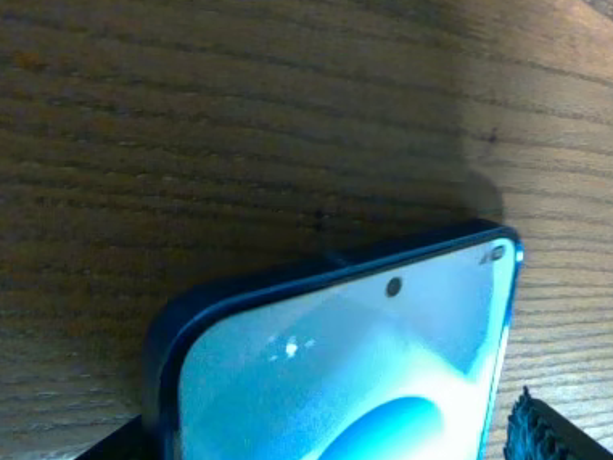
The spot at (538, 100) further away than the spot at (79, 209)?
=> Yes
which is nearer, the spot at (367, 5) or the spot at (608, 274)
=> The spot at (367, 5)
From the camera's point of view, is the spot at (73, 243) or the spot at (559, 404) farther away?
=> The spot at (559, 404)
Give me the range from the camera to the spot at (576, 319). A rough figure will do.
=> 13 cm
